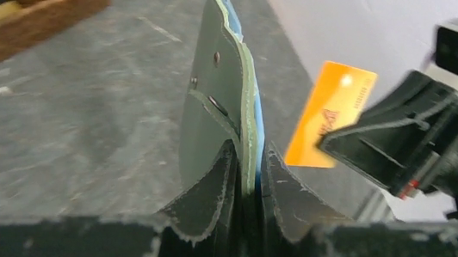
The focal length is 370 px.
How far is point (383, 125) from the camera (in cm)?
29.4
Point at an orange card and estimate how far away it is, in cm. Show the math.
Position in the image: (343, 86)
Endpoints: (306, 166), (352, 67)
Size in pixels = √((352 − 306)² + (166 − 67)²) = 109 px
Actual size ≈ 8.3 cm
Distance from the camera = focal length × actual size / size in pixels = 370 × 8.3 / 109 = 28.2 cm
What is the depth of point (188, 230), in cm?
6.8
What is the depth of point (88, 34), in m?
0.396
